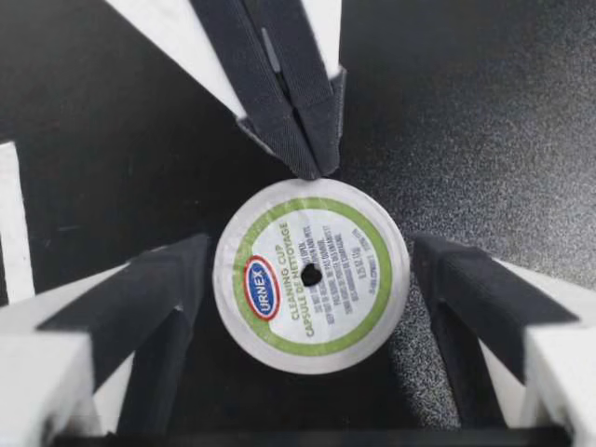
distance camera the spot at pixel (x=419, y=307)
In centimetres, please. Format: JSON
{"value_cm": 17.9}
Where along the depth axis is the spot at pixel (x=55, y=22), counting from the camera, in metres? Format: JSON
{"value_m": 0.206}
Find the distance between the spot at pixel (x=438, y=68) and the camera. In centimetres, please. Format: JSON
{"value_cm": 19.7}
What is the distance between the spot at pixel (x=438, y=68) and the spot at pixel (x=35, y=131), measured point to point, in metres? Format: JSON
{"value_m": 0.135}
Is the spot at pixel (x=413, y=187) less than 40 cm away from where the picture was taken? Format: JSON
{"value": true}
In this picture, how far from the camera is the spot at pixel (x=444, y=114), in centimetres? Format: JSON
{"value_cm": 19.3}
